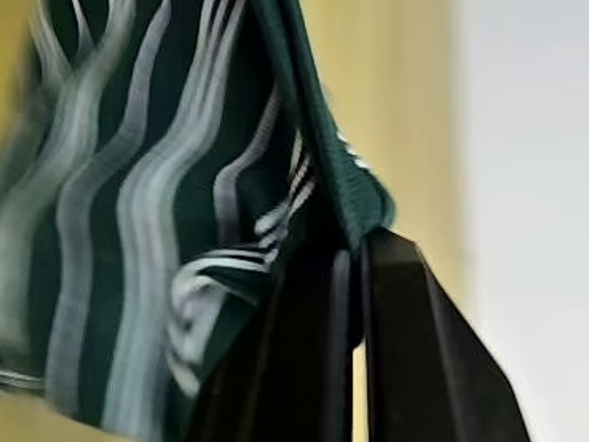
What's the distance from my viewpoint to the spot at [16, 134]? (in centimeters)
20.0 cm.
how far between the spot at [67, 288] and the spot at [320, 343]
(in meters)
I'd say 0.119 m.
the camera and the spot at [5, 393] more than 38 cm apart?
no
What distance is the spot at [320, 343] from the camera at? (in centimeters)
The camera is 6.6 cm from the spot at [320, 343].
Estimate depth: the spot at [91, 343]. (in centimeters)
That's 15.3 cm.
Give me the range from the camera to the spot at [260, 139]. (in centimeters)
The spot at [260, 139] sits about 11.1 cm away.
